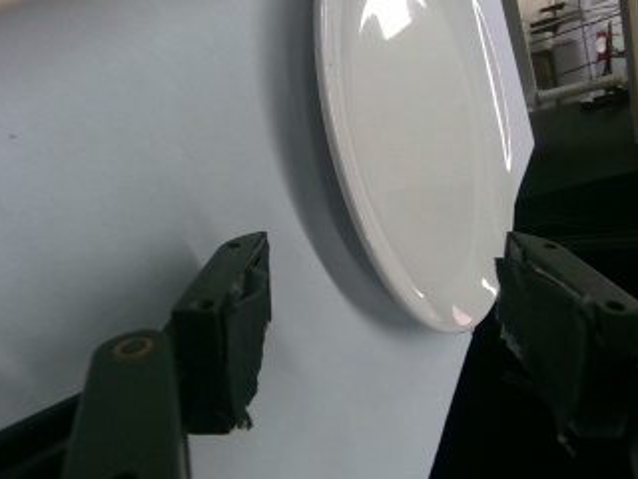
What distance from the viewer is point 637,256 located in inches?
38.66

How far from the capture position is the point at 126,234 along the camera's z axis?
4.00 inches

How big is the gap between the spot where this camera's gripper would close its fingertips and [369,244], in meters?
0.046

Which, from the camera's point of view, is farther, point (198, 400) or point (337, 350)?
point (337, 350)

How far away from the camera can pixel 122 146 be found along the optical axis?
0.332 ft

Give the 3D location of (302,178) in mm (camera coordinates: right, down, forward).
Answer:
(-5, -21, 149)

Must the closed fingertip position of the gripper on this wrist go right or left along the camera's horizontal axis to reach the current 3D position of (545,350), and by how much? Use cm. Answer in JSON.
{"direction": "right", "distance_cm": 2.7}

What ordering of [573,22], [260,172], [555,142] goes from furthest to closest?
[573,22] → [555,142] → [260,172]

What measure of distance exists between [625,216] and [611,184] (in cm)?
9.9

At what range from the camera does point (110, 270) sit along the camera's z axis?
3.88 inches

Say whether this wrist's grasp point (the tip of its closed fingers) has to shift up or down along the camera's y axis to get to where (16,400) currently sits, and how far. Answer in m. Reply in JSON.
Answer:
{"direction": "down", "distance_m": 0.024}

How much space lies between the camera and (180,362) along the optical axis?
0.067 meters

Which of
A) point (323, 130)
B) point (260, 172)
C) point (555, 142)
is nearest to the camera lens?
point (260, 172)

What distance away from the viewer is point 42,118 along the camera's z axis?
8.9 cm

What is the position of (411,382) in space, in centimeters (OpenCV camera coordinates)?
(4.4, 6.6, 19.9)

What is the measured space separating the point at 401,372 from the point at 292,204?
9.8cm

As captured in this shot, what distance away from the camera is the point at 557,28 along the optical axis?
2.120 m

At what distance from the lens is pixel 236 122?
0.419 ft

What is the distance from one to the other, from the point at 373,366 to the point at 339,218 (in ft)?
0.206

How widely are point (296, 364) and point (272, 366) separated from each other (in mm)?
11

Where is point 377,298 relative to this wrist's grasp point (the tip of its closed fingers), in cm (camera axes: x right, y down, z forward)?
(0.9, 1.8, 7.0)

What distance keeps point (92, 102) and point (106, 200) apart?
0.021m

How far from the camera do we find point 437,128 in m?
0.233

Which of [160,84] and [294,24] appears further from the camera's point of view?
[294,24]

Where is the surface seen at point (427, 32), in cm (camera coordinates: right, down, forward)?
(6.0, -11.4, 23.4)
